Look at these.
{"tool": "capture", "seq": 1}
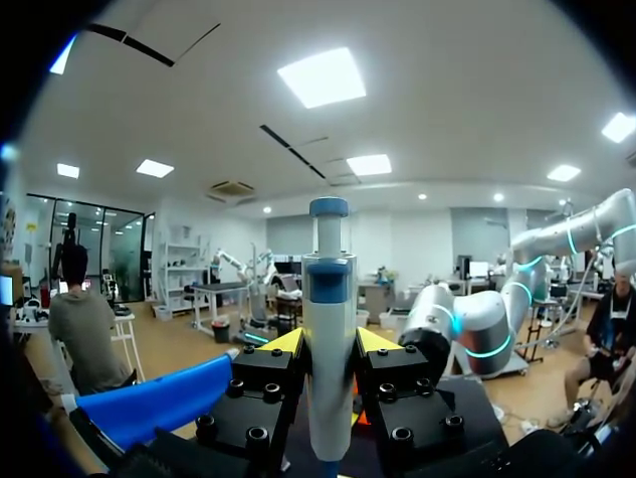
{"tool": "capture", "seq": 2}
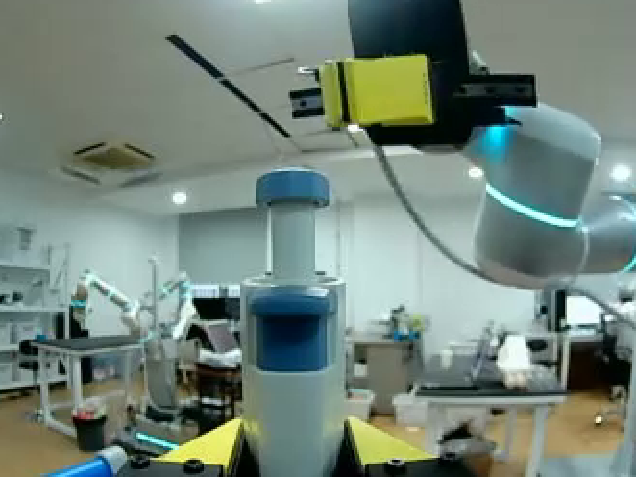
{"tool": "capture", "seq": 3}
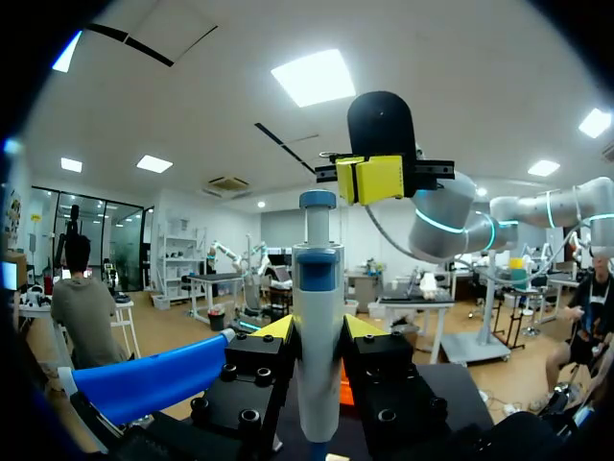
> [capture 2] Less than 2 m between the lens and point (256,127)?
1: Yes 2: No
2
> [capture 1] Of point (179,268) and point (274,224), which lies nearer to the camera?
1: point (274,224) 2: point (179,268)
2
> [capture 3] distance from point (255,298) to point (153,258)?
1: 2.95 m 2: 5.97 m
1
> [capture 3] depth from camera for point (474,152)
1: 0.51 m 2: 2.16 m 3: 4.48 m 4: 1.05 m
2
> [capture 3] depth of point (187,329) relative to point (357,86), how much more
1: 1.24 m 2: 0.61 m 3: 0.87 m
3
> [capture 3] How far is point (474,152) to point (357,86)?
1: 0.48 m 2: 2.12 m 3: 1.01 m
2
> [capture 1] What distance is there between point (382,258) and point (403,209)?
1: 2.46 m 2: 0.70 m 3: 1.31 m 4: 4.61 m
3
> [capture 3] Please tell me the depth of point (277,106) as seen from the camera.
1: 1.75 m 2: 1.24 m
1
